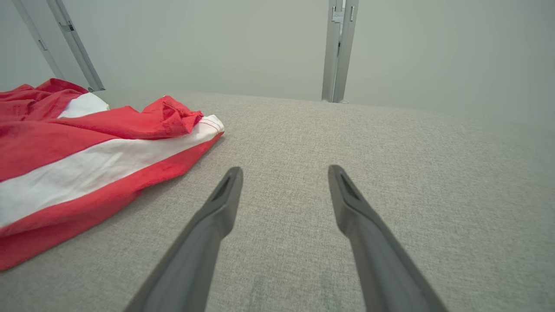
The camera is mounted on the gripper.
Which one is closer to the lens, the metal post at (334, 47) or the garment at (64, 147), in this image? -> garment
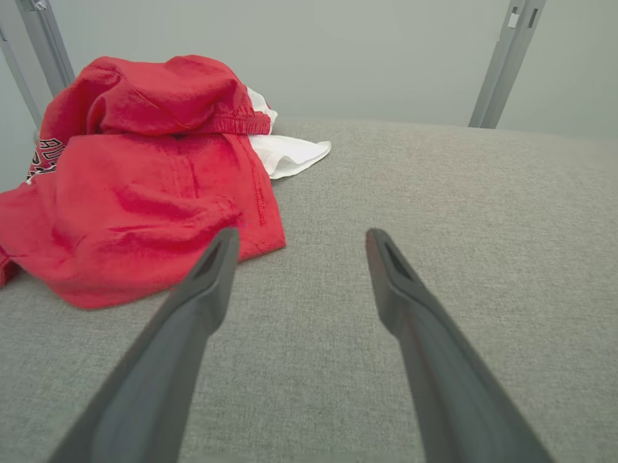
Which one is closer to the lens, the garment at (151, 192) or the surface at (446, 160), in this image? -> garment at (151, 192)
